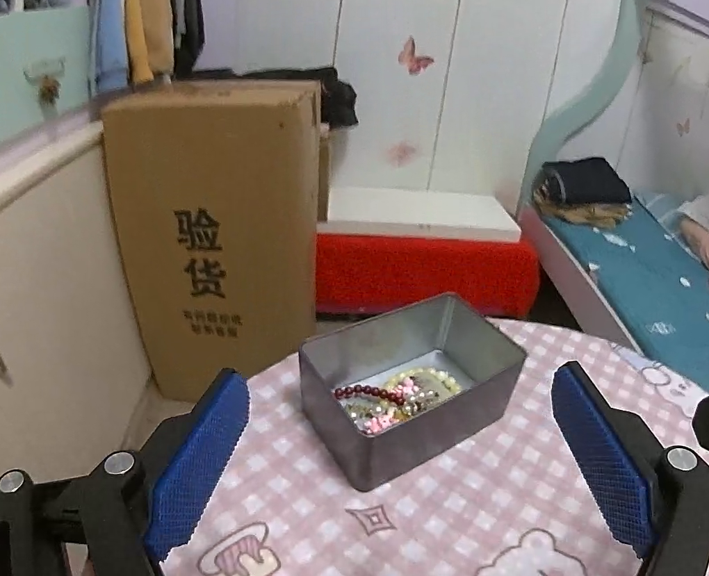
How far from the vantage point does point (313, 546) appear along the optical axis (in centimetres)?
23.7

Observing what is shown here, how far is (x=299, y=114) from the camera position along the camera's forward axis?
29.67 inches

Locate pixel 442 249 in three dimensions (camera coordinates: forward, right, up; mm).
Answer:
(1319, 273, 121)

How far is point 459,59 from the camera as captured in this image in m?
1.31

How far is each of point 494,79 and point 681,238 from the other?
3.136 ft

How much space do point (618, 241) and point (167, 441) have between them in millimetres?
1509

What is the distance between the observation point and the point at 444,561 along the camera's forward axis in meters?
0.23

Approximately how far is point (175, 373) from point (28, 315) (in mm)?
565

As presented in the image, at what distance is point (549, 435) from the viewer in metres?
0.31

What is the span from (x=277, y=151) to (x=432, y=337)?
0.54 m

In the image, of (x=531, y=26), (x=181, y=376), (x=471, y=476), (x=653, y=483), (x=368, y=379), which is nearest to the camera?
(x=653, y=483)

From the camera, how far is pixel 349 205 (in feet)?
4.64

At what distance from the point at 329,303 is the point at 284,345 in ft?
1.26

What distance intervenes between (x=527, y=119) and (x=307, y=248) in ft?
3.34

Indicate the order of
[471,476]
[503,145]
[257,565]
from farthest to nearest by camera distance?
[503,145]
[471,476]
[257,565]

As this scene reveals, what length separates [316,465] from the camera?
0.29 meters

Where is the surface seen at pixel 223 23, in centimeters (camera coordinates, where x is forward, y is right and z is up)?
(117.2, -45.2, 85.1)

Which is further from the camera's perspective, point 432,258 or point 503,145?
point 503,145

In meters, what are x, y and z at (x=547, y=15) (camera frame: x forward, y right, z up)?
(1.194, 0.670, 0.970)

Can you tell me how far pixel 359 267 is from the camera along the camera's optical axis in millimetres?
1348

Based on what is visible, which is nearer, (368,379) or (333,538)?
(333,538)

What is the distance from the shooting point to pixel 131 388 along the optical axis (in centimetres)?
101.7

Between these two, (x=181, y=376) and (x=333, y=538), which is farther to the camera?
(x=181, y=376)
